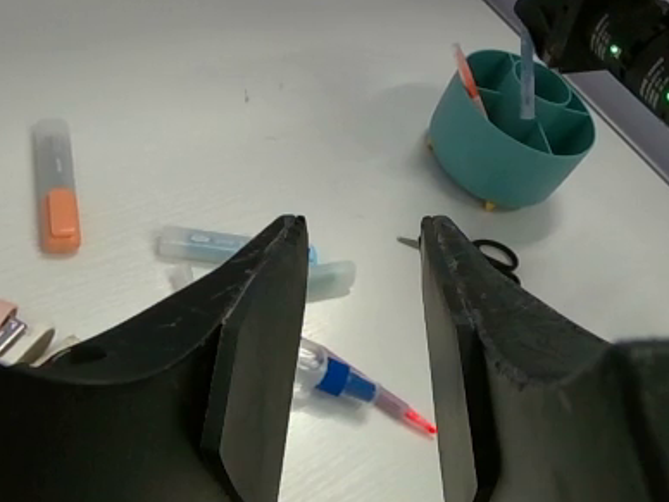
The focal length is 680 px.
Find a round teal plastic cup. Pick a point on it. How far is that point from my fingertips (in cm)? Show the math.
Where the fingertips would meet: pixel (361, 227), depth ≈ 14.9 cm
Round teal plastic cup: pixel (511, 161), depth ≈ 60.7 cm
Ahead = object depth − fingertip depth = 60.7 − 14.9 = 45.8 cm
Right of the fingertips ≈ 11.7 cm
Down from the fingertips ≈ -0.9 cm
Total distance = √(ahead² + right² + down²) = √(45.8² + 11.7² + (-0.9)²) = 47.3 cm
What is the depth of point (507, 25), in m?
0.950
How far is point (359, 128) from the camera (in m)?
0.670
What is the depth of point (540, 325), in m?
0.084
